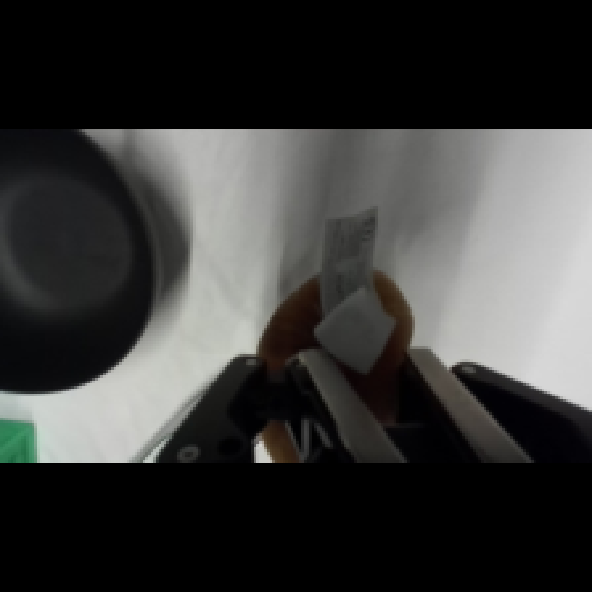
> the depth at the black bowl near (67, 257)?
Depth: 228 mm.
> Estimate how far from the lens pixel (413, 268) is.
It's about 232 mm away.
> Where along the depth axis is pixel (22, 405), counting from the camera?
It's 263 mm away.
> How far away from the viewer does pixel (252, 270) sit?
Estimated at 232 mm.
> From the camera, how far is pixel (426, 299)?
Roughly 239 mm from the viewpoint.
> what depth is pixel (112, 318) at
It's 228 mm away.
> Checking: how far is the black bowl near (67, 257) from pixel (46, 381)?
roughly 87 mm
